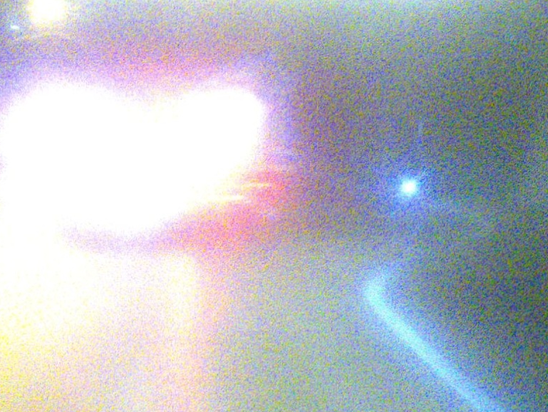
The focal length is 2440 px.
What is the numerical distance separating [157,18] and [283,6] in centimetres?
196

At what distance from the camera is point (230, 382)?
38106 mm

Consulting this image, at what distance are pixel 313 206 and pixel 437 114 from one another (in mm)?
2395

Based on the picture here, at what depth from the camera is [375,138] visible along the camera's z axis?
125ft

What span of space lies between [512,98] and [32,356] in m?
8.46

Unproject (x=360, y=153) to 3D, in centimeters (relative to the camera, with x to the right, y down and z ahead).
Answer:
(135, -81, 3813)

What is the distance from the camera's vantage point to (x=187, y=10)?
37.9 metres

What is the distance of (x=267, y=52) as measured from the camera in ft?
125

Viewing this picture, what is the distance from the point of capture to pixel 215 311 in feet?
125

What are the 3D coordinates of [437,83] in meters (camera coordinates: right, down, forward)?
(2.54, -1.89, 38.11)

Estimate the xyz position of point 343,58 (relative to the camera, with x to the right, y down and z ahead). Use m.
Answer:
(1.09, -2.28, 38.05)

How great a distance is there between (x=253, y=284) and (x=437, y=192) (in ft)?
10.6

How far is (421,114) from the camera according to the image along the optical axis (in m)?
38.1

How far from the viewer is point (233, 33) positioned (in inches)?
1495

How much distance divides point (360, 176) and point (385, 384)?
10.6ft

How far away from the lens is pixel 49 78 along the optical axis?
37855mm

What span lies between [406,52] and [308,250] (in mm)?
3427

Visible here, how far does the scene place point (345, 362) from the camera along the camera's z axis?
3806cm
